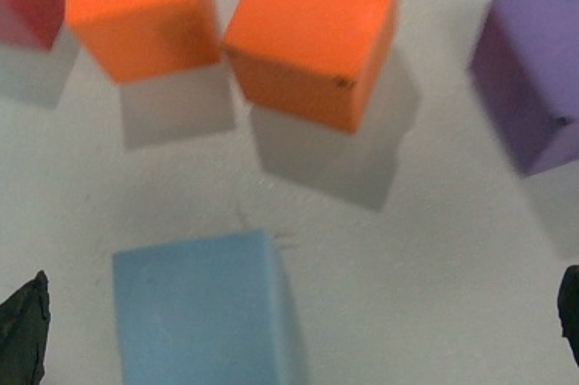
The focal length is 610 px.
<question>Tell me how to nudge the arm so it's aiming right at the mid-table blue block near 201,304. (Unit: millimeters) Leave out the unit. Count right and down as positive.</question>
<answer>[-18, 88]</answer>
<question>how far away is the mid-table blue block near 201,304 from the camera in this shot
(Unit: millimeters) Leave out the unit.</question>
<answer>220</answer>
